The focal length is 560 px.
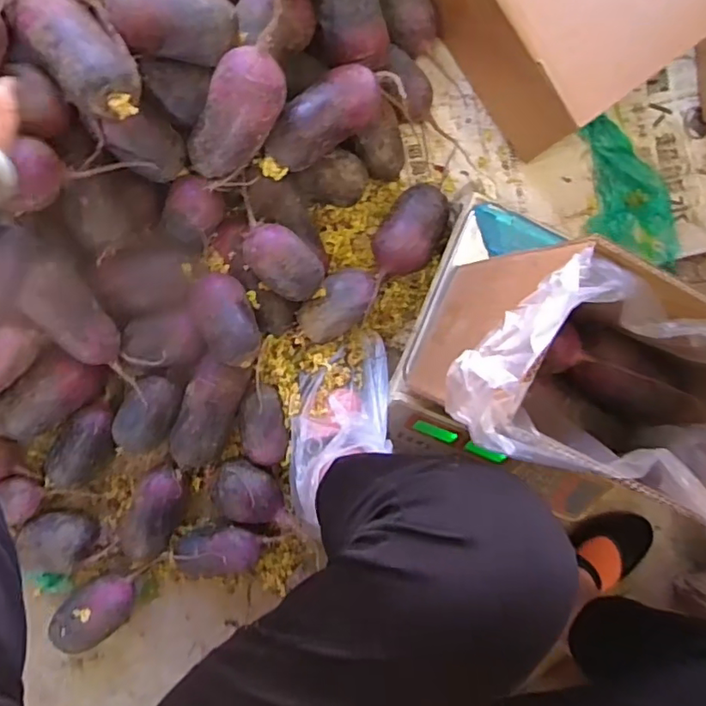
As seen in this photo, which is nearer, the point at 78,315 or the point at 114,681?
the point at 78,315

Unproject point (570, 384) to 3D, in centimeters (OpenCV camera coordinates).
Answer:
(22.8, 3.3, 58.2)

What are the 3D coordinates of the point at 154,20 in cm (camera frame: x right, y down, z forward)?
(-17.4, -29.1, 48.7)

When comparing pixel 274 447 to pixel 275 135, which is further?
pixel 274 447

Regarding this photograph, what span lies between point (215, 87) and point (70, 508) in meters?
0.51

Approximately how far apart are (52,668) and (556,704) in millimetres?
592

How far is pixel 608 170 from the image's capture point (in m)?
0.72

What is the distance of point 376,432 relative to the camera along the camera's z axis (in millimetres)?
619

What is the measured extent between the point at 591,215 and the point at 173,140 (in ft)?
1.71

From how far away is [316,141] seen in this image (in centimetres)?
57.0

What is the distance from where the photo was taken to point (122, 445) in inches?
24.34

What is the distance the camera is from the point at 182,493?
64.6cm

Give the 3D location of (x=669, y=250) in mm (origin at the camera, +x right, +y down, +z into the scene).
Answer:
(419, -136, 737)

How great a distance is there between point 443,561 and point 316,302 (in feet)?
1.22

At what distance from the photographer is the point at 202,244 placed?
0.62 metres

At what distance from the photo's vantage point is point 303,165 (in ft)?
1.93

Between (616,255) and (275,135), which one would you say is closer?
(616,255)

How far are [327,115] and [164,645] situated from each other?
660 millimetres

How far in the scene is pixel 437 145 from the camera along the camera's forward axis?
0.70 m

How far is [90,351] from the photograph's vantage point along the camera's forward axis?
584mm

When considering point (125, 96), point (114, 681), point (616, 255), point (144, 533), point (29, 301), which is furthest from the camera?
point (114, 681)

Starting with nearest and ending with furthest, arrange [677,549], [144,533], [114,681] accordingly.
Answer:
[144,533]
[114,681]
[677,549]

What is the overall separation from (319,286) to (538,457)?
32.4 centimetres
